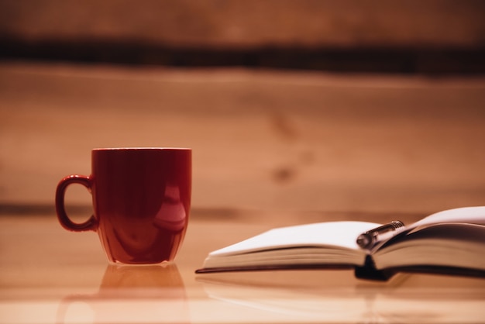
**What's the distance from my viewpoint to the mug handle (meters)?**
About 0.799 m

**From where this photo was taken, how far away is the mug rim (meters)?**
About 0.760 m

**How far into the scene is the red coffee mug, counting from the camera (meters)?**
About 0.763 m

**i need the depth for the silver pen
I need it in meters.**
About 0.730 m

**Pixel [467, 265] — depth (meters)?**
About 0.676 m

